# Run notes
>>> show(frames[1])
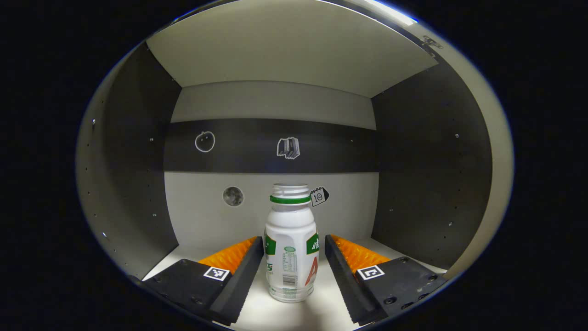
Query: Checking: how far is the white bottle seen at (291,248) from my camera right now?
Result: 11.6 cm.
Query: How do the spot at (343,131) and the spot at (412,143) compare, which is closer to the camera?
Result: The spot at (412,143).
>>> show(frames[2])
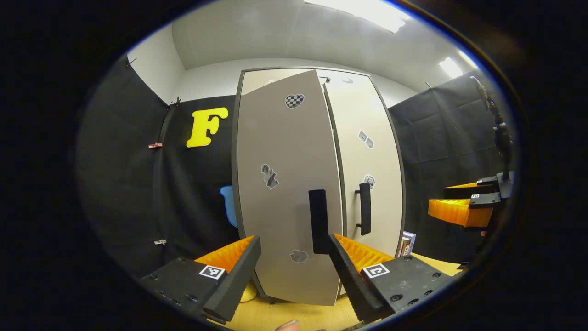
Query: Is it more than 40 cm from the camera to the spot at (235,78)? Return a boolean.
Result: True
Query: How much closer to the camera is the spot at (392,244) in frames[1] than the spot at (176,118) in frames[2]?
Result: 50.8 cm.
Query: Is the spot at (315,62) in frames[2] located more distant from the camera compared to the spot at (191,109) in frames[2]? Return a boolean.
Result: True
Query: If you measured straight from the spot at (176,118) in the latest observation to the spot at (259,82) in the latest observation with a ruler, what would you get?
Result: 77.5 cm.
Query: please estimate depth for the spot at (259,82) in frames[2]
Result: 44.2 cm.
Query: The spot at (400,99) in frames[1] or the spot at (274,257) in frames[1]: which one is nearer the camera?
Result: The spot at (274,257) in frames[1].
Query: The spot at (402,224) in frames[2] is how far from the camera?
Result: 35.0 cm.
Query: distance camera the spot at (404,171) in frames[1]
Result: 24.2 cm.
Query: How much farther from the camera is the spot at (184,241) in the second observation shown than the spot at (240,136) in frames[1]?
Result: 37.1 cm.
